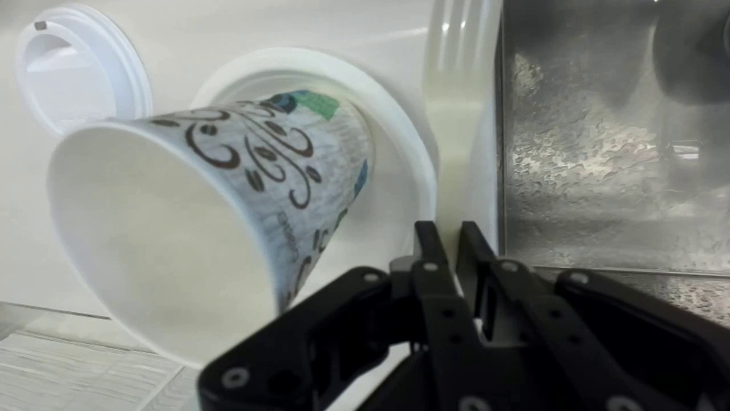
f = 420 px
**How far is the spot at (700, 154) from me, looking through this camera?**
32.1 centimetres

**What's the difference between how far the spot at (505, 131) is and how far the spot at (442, 283) is from the camera?**
23.8 centimetres

**Can you tell me whether the spot at (240, 103) or the spot at (555, 146) is closer to the camera?**
The spot at (240, 103)

**How far is the spot at (148, 384) from where the picture was taken?**
30.3 centimetres

